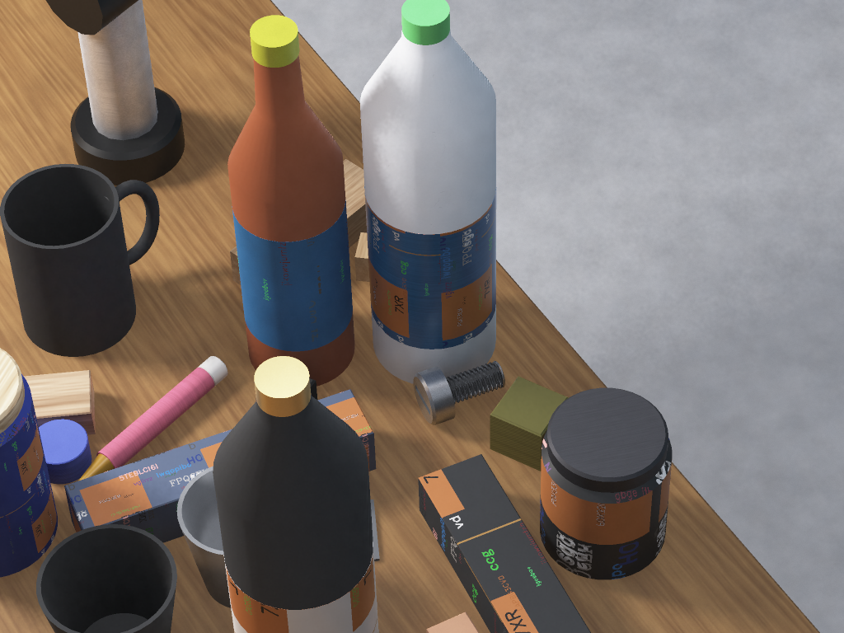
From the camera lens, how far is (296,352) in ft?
5.637

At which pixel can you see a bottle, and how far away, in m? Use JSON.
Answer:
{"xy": [291, 217], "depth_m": 1.618}

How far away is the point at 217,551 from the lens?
1.562m

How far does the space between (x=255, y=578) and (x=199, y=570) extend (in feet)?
0.755

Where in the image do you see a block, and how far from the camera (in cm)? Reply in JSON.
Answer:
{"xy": [523, 421], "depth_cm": 167.2}

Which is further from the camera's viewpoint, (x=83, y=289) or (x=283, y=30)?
(x=83, y=289)

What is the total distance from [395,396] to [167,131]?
0.293 m

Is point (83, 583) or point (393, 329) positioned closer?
point (83, 583)

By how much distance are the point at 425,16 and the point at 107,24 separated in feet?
1.055

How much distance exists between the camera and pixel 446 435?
5.631 feet

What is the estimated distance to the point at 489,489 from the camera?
1.638m

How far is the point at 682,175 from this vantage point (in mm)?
2986

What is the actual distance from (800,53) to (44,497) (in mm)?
1726

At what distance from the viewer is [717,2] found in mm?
3193

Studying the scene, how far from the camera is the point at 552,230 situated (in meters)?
2.930

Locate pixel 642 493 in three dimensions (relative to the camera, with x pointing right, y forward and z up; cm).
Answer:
(13.9, 156.7, -11.2)

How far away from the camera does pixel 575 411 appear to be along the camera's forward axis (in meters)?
1.589

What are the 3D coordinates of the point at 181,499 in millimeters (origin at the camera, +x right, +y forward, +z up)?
(-154, 1589, -117)

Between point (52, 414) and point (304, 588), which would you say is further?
point (52, 414)
